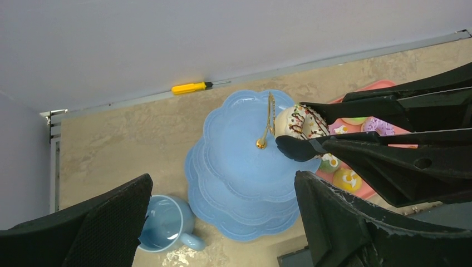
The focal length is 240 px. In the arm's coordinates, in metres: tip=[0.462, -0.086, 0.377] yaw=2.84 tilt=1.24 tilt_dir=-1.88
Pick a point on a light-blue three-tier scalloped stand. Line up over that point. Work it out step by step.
Light-blue three-tier scalloped stand: at (227, 139)
Spot straight below the gripper: (230, 212)
Gap right in the picture ≈ -0.004 m
Gap up in the picture ≈ 0.087 m
Picture right, in the arm's axes = (cos(yaw), sin(yaw)) = (cos(2.84), sin(2.84)) = (-0.955, 0.297)
Picture up, in the arm's axes = (-sin(yaw), cos(yaw)) = (-0.297, -0.955)
Move = gap right × picture right + gap up × picture up = -0.004 × (-0.955, 0.297) + 0.087 × (-0.297, -0.955) = (-0.022, -0.084) m
Goal = tip + move = (0.462, -0.086) + (-0.022, -0.084) = (0.440, -0.170) m
Distance to move = √((-0.022)² + (-0.084)²) = 0.087 m
Lined up already (within 0.02 m)? 0.087 ≥ 0.02, so no
